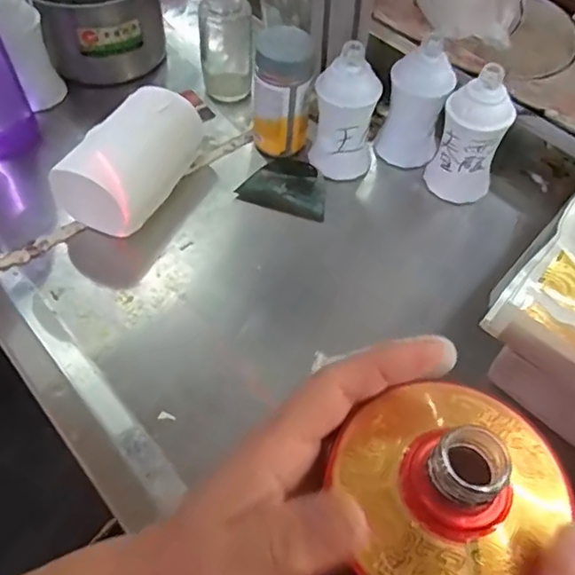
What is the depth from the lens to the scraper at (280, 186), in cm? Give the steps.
Opposite edges: (234, 191), (324, 216)
Actual size parallel to the image plane ≈ 8.7 cm
Apparent size = sqrt((324 - 234)^2 + (216 - 191)^2) = 93 px
Focal length ≈ 570 px
Depth = focal length * actual size / apparent size = 570 * 8.7 / 93 = 53.3 cm
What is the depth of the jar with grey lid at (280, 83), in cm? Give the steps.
Opposite edges: (286, 25), (279, 156)
Actual size parallel to the image plane ≈ 12.1 cm
Apparent size = sqrt((286 - 279)^2 + (156 - 25)^2) = 131 px
Depth = focal length * actual size / apparent size = 570 * 12.1 / 131 = 52.6 cm
